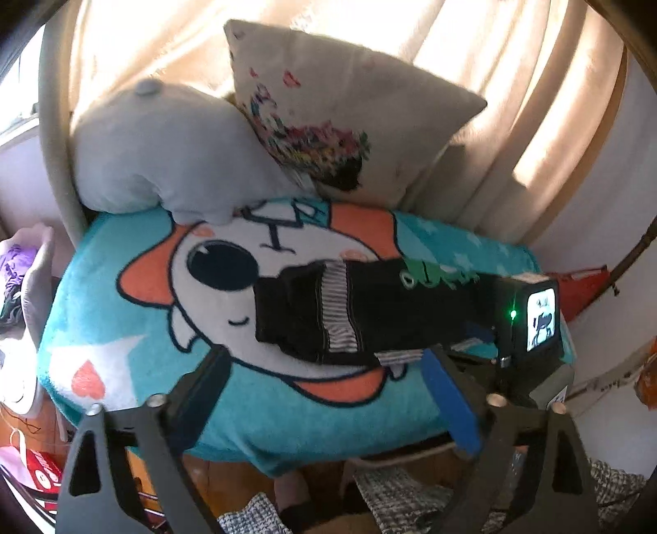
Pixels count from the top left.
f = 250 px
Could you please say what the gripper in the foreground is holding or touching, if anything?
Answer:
The gripper's jaws are open and do not appear to be holding anything.
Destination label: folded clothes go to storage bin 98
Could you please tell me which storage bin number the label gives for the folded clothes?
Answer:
The label says the folded clothes go to storage bin 98.
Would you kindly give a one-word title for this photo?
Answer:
Laundry
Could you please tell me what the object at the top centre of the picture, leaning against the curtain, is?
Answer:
A white pillow with a floral print
Give the range difference of the point at x=520, y=272 relative to the point at x=488, y=96.
Answer:
24cm
